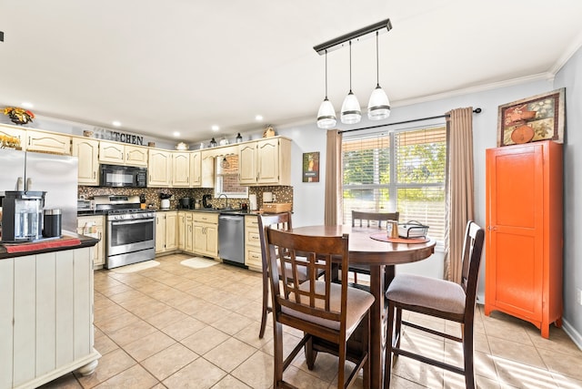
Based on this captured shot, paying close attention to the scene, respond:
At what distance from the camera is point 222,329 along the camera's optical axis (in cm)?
233

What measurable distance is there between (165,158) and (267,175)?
2.45 metres

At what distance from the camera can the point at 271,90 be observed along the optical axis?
3086mm

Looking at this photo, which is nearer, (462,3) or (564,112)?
(462,3)

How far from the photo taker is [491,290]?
255cm

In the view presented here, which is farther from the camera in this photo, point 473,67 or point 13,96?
point 13,96

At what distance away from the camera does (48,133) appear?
3.82m

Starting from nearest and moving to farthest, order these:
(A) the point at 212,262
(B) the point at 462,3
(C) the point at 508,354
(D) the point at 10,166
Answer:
(B) the point at 462,3, (C) the point at 508,354, (D) the point at 10,166, (A) the point at 212,262

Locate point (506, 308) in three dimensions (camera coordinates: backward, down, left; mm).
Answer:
(-2449, 1089, -2060)

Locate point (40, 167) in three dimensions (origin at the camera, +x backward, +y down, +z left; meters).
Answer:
(-3.29, -0.35, 3.22)

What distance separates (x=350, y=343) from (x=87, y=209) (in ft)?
15.4

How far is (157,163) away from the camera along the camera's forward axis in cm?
515

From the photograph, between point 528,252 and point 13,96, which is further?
point 13,96

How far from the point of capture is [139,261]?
4520 millimetres

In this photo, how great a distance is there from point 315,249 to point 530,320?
2436mm

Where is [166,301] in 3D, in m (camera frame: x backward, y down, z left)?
(-2.91, 1.22, 1.41)

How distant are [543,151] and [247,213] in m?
3.61

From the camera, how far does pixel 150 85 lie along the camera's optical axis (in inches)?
115

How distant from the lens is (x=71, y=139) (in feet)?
13.3

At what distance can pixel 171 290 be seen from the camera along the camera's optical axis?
327cm

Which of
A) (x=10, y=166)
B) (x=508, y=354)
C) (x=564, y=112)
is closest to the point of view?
(x=508, y=354)

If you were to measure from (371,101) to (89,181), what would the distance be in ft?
15.0

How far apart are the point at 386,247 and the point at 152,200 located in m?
5.16
